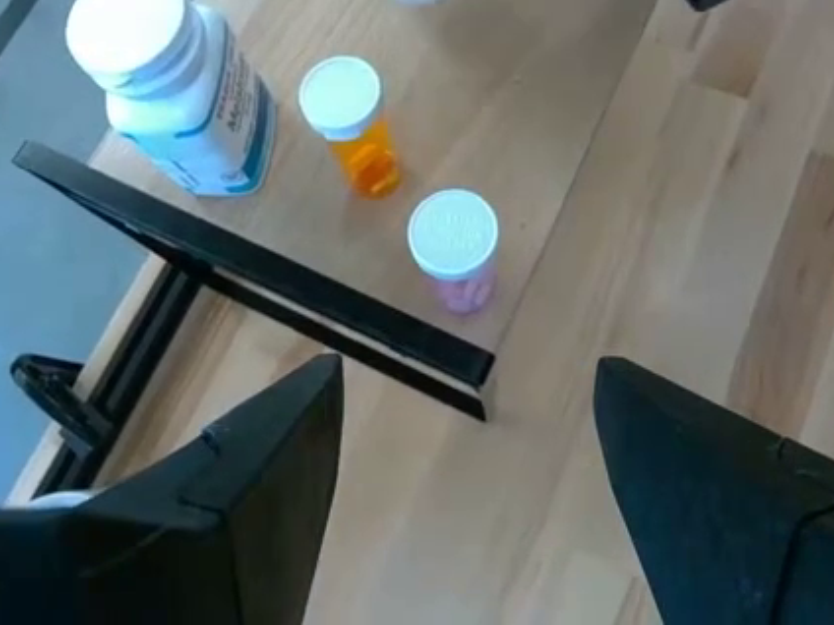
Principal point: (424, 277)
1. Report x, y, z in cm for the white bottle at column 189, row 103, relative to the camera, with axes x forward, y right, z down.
(20.6, -7.6, -5.6)
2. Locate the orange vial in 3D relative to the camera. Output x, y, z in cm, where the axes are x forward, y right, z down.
(20.2, -2.5, -5.9)
